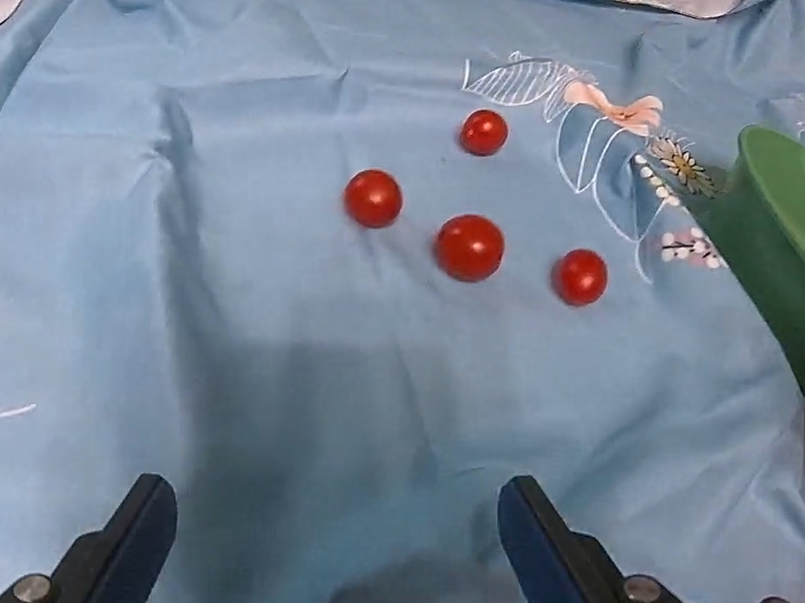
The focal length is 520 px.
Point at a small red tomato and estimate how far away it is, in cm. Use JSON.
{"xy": [467, 242], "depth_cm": 22.6}
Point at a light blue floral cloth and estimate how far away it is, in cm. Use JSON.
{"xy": [75, 258], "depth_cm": 21.6}
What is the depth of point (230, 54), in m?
0.28
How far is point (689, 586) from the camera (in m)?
0.16
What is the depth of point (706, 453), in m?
0.18
